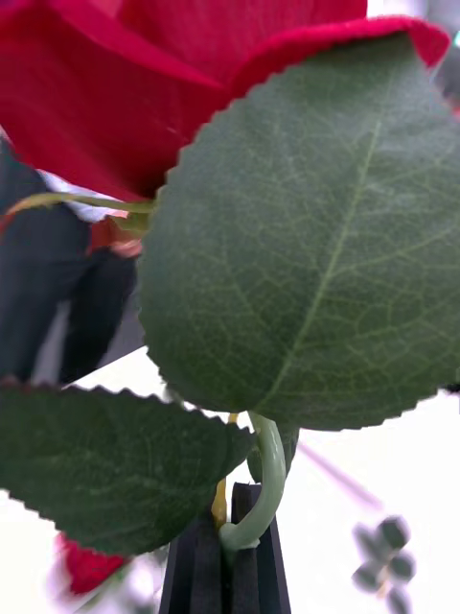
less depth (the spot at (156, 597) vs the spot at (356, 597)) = spot at (156, 597)
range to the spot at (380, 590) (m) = 0.503
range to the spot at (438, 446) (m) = 0.799
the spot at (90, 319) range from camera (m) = 0.976
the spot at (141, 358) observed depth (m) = 0.706
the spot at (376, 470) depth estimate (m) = 0.675
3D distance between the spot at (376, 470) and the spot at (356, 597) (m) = 0.231
